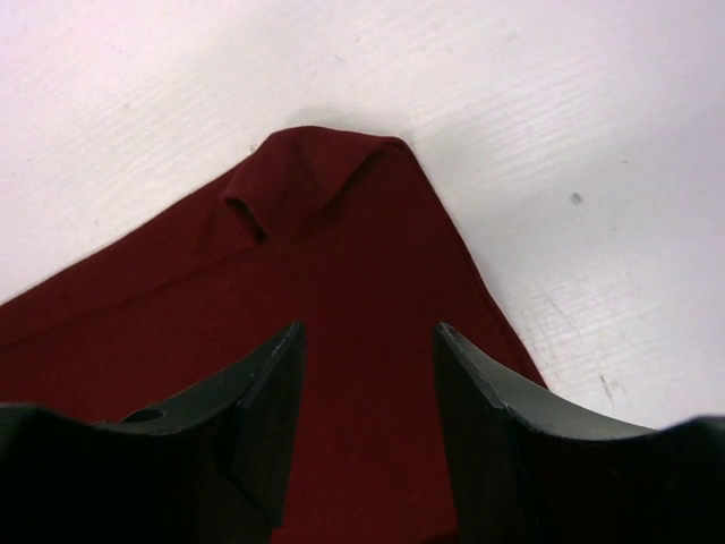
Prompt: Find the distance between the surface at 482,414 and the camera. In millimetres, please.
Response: 83

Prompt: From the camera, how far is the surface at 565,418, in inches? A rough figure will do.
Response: 3

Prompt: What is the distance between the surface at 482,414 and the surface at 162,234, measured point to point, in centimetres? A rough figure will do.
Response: 19

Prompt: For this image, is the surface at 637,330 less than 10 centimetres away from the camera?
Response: No.

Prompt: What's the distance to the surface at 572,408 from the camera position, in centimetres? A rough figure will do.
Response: 8

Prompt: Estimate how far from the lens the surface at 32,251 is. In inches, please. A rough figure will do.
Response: 9

